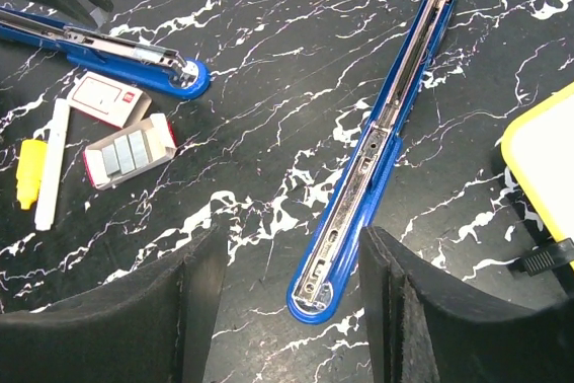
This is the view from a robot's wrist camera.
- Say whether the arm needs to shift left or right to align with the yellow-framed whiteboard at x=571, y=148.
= right
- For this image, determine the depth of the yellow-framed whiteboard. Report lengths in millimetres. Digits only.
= 240
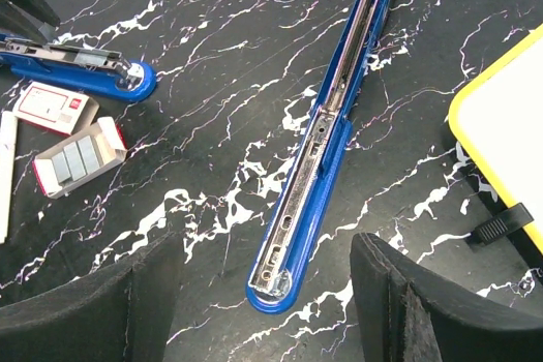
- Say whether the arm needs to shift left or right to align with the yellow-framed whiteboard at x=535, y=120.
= right
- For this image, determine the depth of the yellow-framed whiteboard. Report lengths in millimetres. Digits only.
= 239
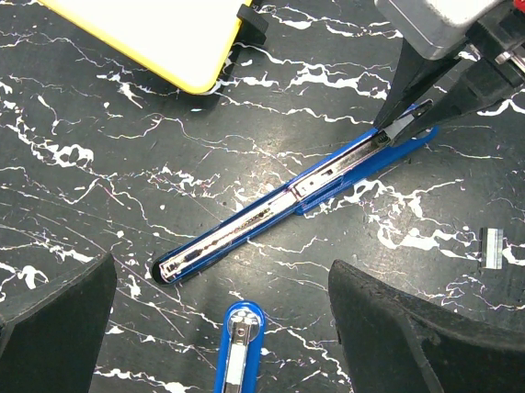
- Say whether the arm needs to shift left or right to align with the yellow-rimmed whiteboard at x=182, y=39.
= left
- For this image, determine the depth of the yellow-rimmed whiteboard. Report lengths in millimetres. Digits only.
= 316
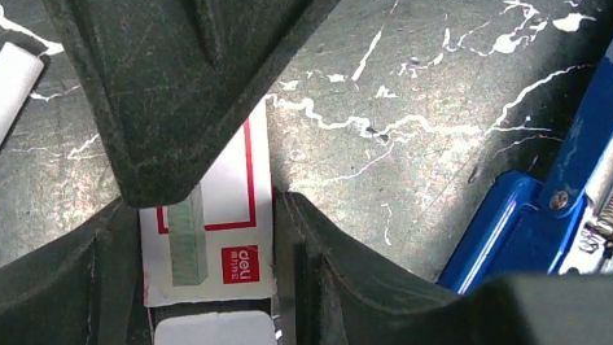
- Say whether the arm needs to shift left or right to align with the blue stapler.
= right
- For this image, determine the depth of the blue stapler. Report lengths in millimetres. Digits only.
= 133
